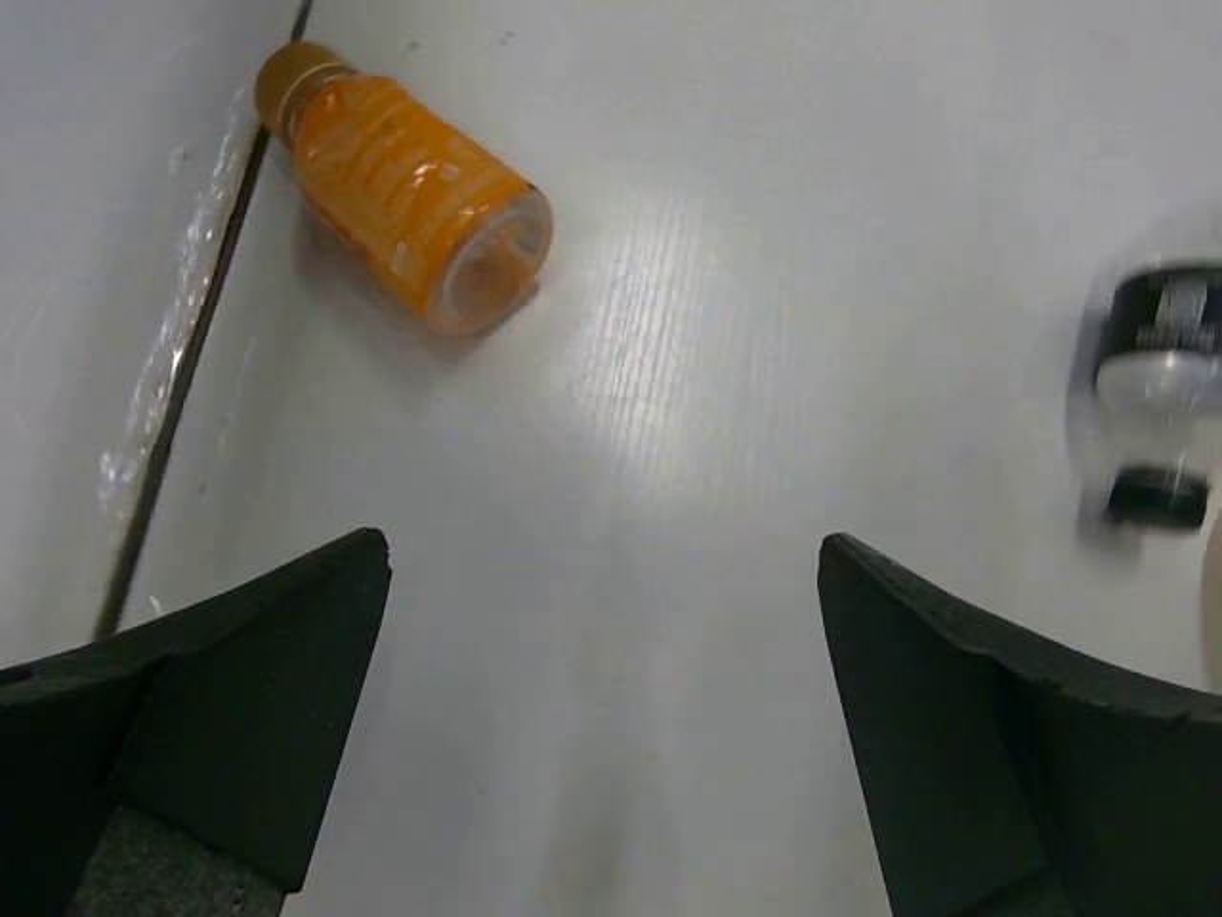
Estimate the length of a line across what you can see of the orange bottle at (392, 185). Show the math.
Physical size ≈ 5.5 cm
Edges: (346, 242), (447, 120)
Size in pixels = √((447 - 346)² + (242 - 120)²) = 158 px
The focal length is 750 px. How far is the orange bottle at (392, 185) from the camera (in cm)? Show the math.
Depth = focal length · physical size / size in pixels = 750 · 5.5 / 158 = 26.1 cm
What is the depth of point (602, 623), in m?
0.282
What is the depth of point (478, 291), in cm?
27.0
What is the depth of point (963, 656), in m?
0.085
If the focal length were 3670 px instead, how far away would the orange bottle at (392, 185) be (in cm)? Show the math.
Depth = focal length · physical size / size in pixels = 3670 · 5.5 / 158 = 127.8 cm
